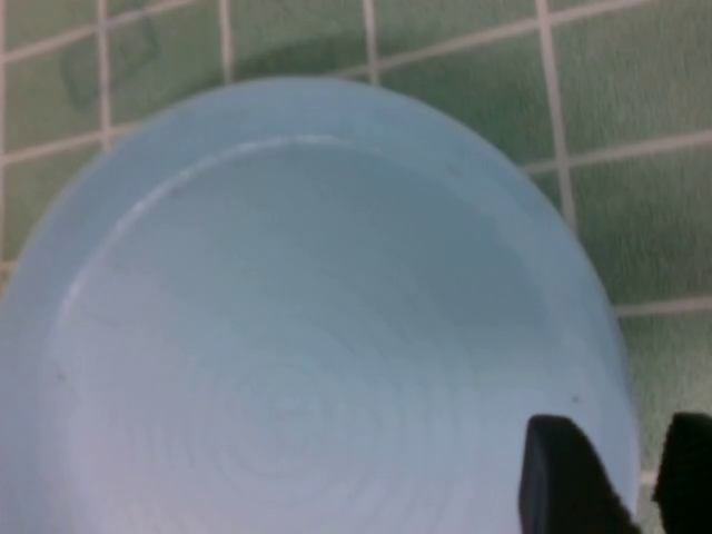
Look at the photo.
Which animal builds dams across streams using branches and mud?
Beavers build dams out of branches and mud.

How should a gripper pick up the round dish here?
Pinch it gently by the rim and keep it level while lifting.

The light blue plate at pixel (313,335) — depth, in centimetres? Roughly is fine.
22 centimetres

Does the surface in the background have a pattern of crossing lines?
Yes, light lines cross it in a grid.

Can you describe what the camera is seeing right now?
A round, pale blue plate with nothing on it fills most of the view. It rests on a green surface crossed by light lines in a grid pattern. Two dark gripper fingers show at the lower right.

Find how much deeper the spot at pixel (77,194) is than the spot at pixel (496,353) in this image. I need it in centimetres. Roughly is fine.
4 centimetres

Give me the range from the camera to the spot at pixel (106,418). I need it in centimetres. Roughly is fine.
24 centimetres

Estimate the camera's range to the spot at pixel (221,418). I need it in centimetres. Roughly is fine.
22 centimetres

